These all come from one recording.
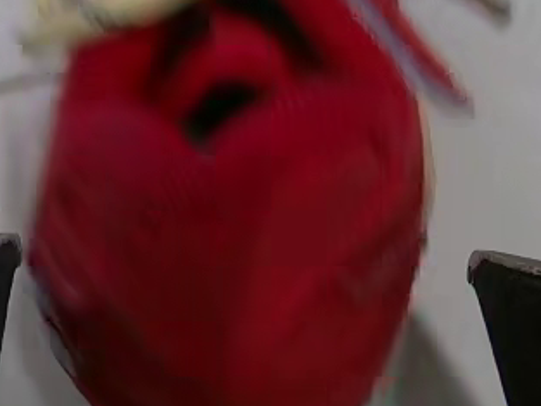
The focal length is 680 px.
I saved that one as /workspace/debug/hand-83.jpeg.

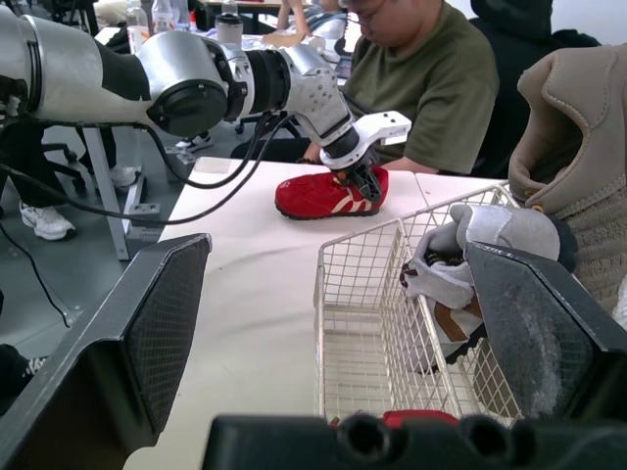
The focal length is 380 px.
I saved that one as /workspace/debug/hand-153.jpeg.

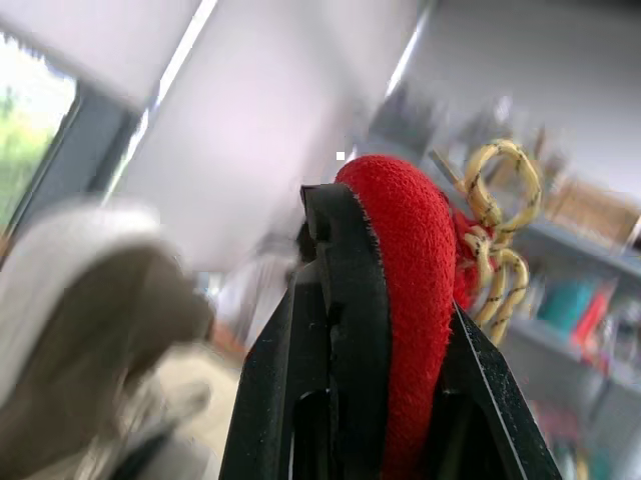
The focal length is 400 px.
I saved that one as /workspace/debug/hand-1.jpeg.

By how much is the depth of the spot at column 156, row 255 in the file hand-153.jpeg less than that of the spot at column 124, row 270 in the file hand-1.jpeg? 15.8 centimetres
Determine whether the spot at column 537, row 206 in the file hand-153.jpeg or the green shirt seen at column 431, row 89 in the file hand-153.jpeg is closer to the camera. The spot at column 537, row 206 in the file hand-153.jpeg
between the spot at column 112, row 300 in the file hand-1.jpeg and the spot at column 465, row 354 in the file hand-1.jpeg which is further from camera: The spot at column 112, row 300 in the file hand-1.jpeg
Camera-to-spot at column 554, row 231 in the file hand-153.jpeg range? 22.8 centimetres
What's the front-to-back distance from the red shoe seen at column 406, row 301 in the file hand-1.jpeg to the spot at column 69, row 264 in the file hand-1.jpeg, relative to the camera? 16.7 centimetres
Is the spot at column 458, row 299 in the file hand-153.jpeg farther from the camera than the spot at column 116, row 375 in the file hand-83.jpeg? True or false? True
